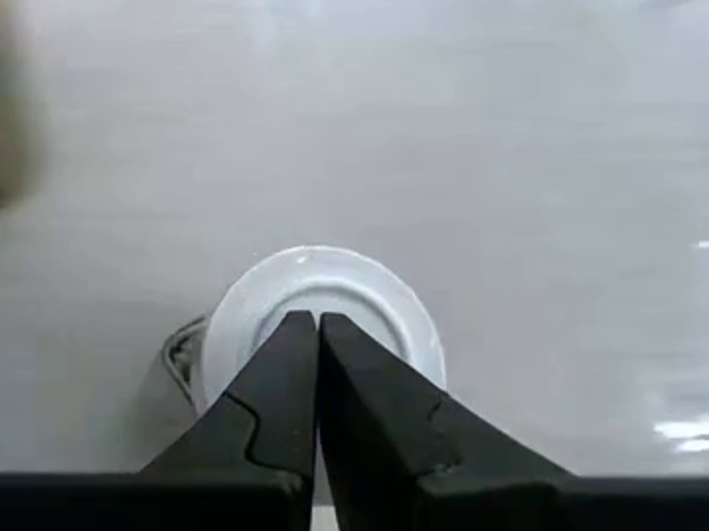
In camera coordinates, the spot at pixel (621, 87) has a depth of 0.311 metres.
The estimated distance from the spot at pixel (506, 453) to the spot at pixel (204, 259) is 0.171 metres.
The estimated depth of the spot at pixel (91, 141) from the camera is 0.216 metres.
